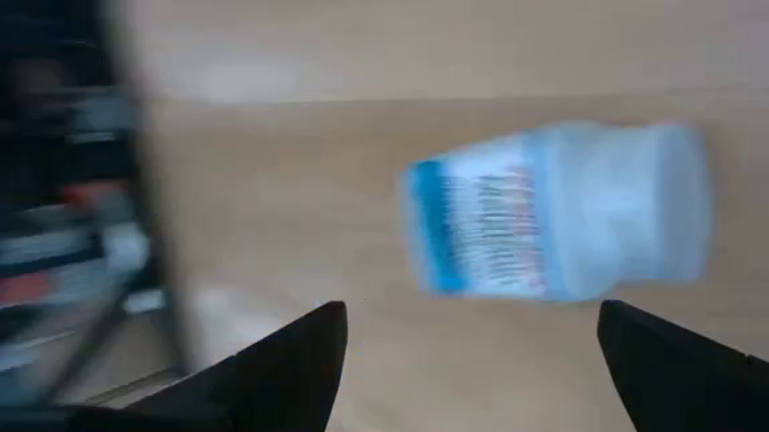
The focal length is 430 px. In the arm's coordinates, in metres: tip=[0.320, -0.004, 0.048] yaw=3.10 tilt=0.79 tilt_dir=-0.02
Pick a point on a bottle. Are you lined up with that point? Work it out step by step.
Bottle: at (548, 213)
Going straight down, the gripper lands at: (532, 282)
Gap right in the picture: about 0.002 m
Gap up in the picture: about 0.022 m
Picture right, in the arm's axes = (cos(yaw), sin(yaw)) = (cos(3.10), sin(3.10)) = (-0.999, 0.042)
Picture up, in the arm's axes = (-sin(yaw), cos(yaw)) = (-0.042, -0.999)
Move = gap right * picture right + gap up * picture up = 0.002 * (-0.999, 0.042) + 0.022 * (-0.042, -0.999) = (-0.003, -0.022) m
Target = tip + move = (0.320, -0.004) + (-0.003, -0.022) = (0.317, -0.026) m
Length of the move = sqrt((-0.003)^2 + (-0.022)^2) = 0.022 m
Lined up (within 0.02 m)? 0.022 >= 0.02, so no
